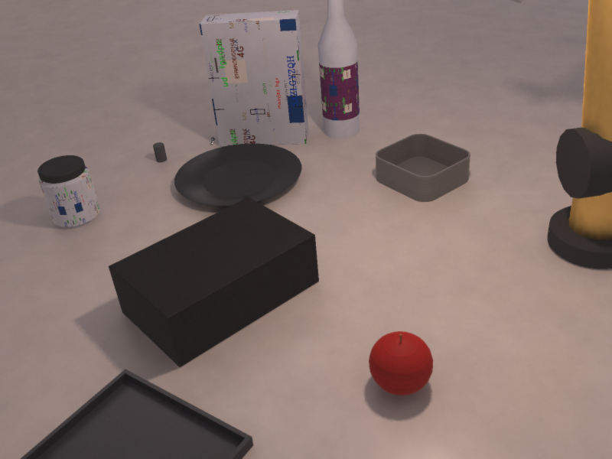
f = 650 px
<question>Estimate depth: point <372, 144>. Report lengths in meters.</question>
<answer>Looks like 1.308 m.</answer>
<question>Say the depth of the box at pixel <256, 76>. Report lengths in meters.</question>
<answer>I'd estimate 1.261 m.</answer>
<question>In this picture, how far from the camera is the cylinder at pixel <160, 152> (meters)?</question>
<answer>1.301 m or so.</answer>
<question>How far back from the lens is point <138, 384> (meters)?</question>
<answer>The depth is 0.802 m.</answer>
